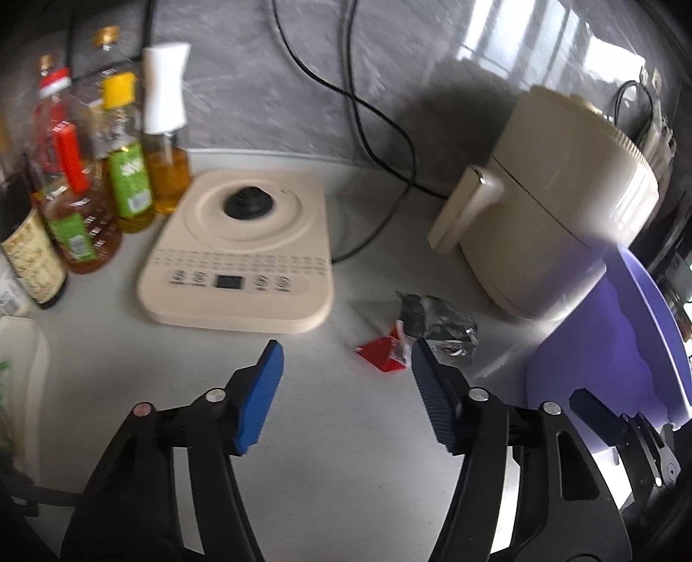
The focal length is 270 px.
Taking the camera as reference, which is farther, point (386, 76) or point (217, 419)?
point (386, 76)

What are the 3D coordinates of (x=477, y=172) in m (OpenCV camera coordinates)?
(0.132, -0.105, 0.228)

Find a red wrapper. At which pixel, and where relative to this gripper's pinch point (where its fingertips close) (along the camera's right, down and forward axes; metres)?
(381, 352), offset (0.030, 0.028, 0.083)

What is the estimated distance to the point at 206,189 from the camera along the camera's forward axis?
27.2 cm

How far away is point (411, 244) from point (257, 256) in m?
0.19

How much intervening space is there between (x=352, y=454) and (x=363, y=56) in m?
0.39

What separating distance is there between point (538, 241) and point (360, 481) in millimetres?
265

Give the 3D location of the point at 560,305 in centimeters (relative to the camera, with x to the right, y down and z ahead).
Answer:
(25.5, 3.3, 24.0)

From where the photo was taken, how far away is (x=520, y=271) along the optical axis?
24.3cm

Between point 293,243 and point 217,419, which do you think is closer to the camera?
point 217,419

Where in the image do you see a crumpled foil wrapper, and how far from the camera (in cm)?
(437, 324), 19.7 cm

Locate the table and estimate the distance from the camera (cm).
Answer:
(346, 454), 15.6 cm

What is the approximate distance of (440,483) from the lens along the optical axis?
0.15 metres

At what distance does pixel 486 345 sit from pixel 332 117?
1.062ft

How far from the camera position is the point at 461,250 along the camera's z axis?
34.5 centimetres

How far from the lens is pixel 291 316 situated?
191 mm

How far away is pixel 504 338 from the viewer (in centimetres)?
25.9

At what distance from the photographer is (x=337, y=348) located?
21.3 centimetres

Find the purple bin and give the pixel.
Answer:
(627, 346)

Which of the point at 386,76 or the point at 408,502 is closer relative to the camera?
the point at 408,502

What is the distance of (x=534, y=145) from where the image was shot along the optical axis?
0.20 meters
